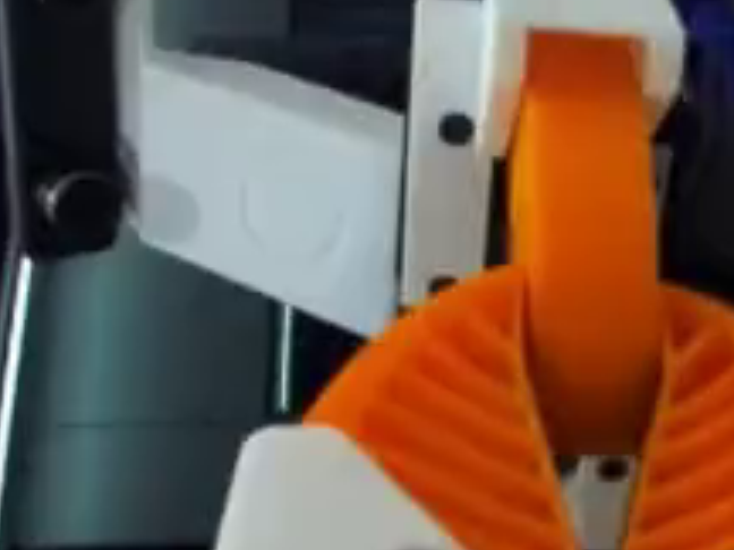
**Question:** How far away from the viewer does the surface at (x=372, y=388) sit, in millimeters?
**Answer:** About 141 mm from the camera.

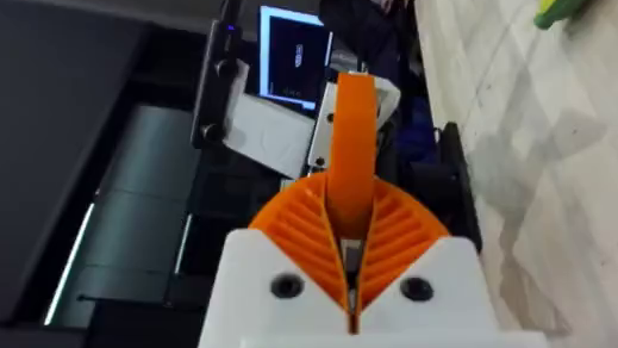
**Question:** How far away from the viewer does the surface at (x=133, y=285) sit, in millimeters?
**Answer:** About 3557 mm from the camera.

